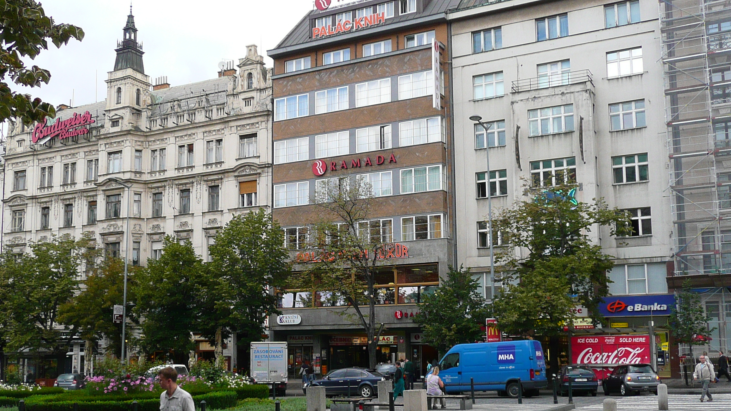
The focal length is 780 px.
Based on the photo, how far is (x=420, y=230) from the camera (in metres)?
46.6

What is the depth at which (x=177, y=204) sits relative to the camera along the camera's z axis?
57.4m

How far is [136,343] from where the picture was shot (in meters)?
48.0

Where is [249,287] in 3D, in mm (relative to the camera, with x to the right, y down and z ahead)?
(-6659, 4711, 44734)

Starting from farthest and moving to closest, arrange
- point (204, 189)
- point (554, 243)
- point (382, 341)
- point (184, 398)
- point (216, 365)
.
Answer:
point (204, 189)
point (382, 341)
point (554, 243)
point (216, 365)
point (184, 398)

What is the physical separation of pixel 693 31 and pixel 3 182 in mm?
54389

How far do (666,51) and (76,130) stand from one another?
44.1 metres

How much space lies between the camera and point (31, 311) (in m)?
51.8

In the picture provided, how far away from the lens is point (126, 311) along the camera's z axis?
5108 cm

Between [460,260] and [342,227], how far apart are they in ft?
26.5

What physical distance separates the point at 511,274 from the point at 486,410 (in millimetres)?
18341

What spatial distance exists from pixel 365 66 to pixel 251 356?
821 inches

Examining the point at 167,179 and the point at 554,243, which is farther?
the point at 167,179

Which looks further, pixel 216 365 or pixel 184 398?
pixel 216 365

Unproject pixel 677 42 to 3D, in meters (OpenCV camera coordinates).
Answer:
(16.30, -8.51, 41.94)

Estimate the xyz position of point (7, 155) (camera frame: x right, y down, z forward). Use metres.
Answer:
(-30.44, -4.25, 66.19)

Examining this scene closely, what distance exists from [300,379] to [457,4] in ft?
84.2

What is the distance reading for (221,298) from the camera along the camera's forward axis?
149ft

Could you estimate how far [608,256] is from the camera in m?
39.2

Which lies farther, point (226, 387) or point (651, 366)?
point (651, 366)

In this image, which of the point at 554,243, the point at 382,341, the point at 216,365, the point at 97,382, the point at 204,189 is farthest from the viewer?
the point at 204,189

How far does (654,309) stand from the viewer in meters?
41.0

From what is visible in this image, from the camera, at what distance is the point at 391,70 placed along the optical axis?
161 ft
